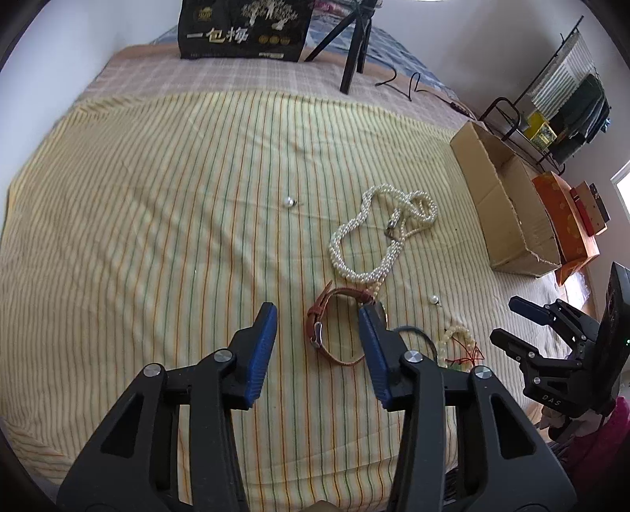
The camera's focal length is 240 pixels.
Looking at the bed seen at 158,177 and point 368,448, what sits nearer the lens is point 368,448.
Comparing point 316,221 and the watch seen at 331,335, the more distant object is point 316,221.
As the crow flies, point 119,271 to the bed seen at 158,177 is 91 mm.
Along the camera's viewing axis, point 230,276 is 169 mm out.
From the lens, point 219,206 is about 188 mm away.
